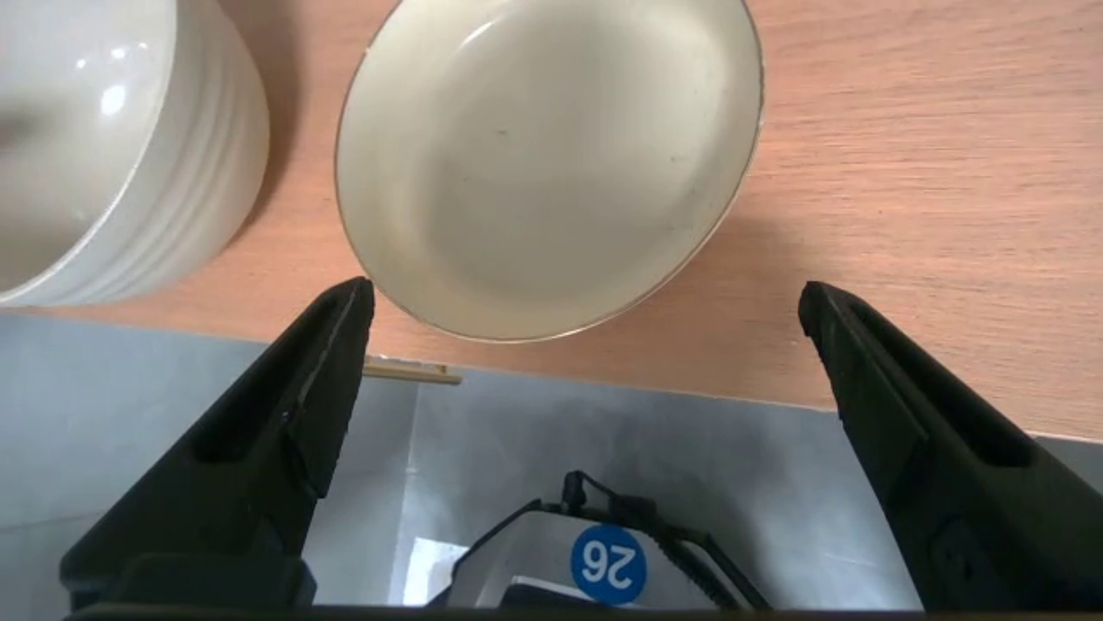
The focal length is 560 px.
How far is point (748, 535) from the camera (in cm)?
87.6
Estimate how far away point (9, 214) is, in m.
0.243
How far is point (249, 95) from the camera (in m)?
0.210
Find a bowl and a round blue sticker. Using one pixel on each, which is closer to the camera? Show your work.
Bowl: at (548, 119), depth ≈ 21.5 cm
Round blue sticker: at (607, 552), depth ≈ 74.1 cm
Depths: 21.5 < 74.1
Closer: bowl
